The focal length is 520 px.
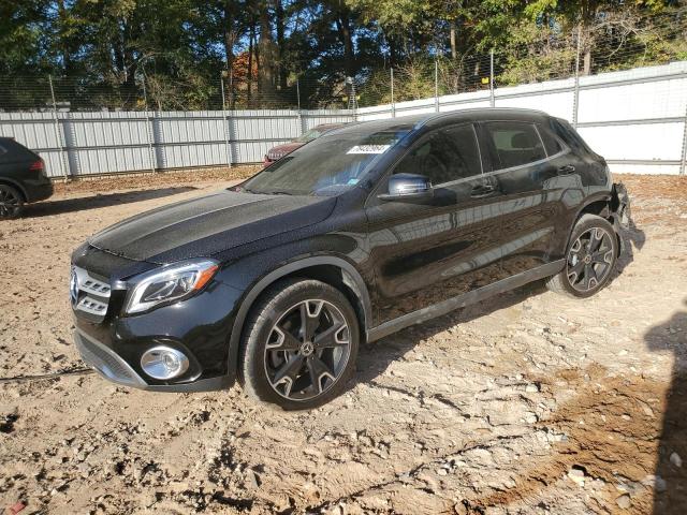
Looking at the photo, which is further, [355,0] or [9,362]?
[355,0]

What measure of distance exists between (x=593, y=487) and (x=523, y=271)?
1.97 m

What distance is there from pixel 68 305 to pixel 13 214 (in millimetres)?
6098

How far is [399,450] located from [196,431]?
1.11m

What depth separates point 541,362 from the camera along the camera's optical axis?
3.45 meters

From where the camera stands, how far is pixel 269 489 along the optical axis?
2363mm

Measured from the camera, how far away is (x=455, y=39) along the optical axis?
1082 inches

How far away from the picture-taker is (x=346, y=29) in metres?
31.1

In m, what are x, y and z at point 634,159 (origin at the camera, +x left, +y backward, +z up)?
(-6.70, -11.87, 2.26)

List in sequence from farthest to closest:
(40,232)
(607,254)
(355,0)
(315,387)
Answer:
(355,0) → (40,232) → (607,254) → (315,387)

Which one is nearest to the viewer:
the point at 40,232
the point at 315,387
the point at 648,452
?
the point at 648,452

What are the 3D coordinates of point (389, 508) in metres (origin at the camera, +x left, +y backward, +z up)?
(-0.19, -2.20, -1.07)

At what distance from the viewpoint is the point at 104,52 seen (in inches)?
923

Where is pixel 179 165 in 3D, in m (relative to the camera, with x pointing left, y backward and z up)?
(6.01, -18.97, 3.37)

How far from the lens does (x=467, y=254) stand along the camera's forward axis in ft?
11.6

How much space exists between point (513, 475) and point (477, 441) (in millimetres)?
298

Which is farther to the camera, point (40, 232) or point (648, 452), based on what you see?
point (40, 232)

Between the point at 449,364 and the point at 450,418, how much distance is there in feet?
2.22

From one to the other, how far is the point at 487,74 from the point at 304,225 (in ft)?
55.4

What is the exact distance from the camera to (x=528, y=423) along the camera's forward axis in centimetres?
275

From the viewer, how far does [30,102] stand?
16.5 m

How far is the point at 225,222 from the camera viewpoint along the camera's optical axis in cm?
291

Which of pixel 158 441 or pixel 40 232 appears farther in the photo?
pixel 40 232
